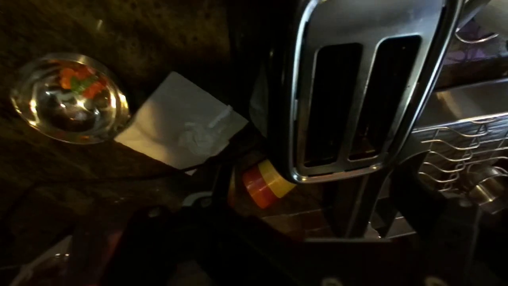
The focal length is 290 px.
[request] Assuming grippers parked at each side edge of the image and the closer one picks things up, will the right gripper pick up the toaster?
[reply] Yes.
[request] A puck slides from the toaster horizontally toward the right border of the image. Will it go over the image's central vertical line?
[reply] No.
